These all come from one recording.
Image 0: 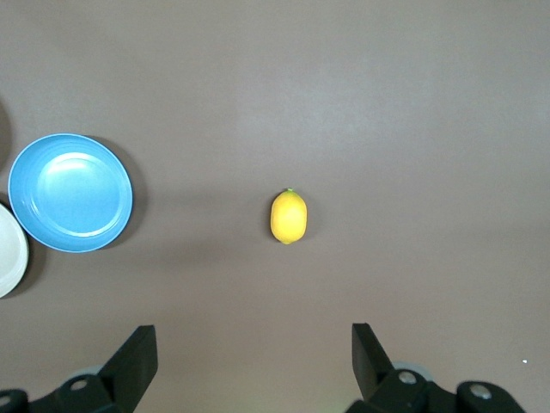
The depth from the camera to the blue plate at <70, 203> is 0.559 metres.
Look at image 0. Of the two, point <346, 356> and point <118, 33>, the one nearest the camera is point <118, 33>.
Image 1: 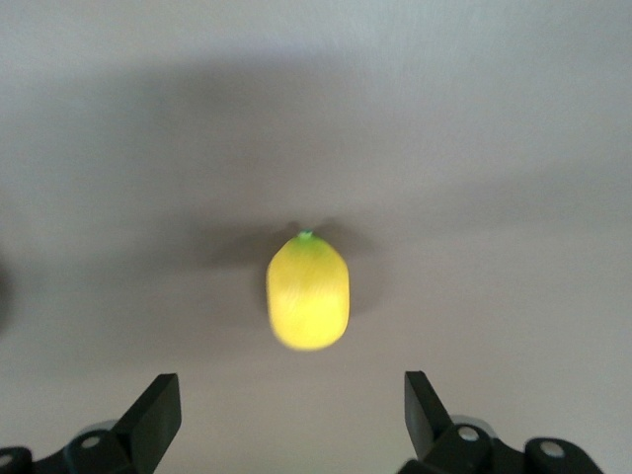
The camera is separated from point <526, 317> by 0.339 metres.
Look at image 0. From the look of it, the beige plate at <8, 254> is 0.555 metres from the camera.
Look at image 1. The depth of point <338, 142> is 0.268 metres.
